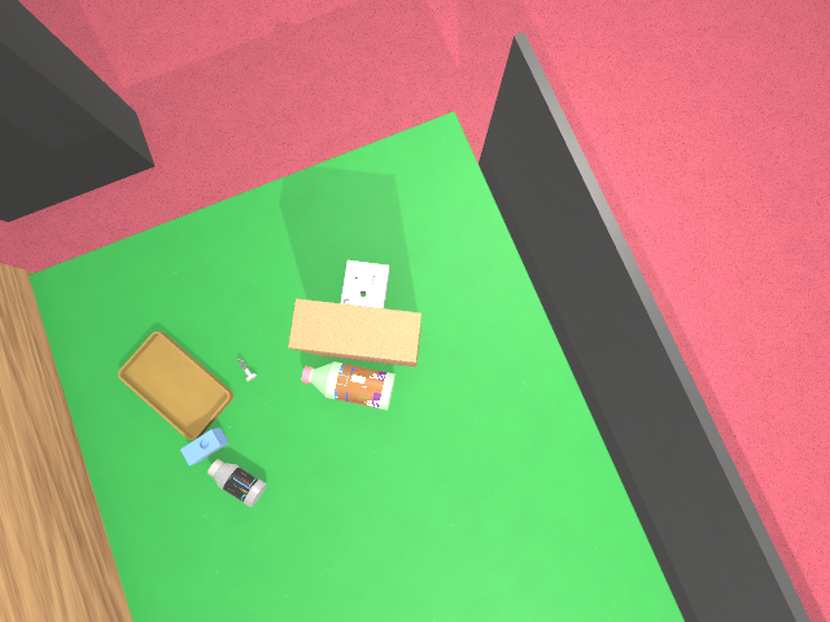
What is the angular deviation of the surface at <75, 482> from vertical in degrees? 0 deg
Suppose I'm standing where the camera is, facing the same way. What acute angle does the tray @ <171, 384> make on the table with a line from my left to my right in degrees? 39 deg
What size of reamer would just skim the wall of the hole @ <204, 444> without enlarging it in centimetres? 1.7 cm
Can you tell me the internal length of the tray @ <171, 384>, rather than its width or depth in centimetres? 19.0 cm
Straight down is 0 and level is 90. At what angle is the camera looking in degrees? 8 deg
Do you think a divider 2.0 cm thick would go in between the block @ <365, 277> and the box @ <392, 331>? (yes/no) no
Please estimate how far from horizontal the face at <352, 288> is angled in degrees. 1 deg
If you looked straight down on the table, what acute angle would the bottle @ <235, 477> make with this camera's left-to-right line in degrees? 31 deg
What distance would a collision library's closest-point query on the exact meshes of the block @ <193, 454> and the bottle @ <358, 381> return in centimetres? 18.2 cm
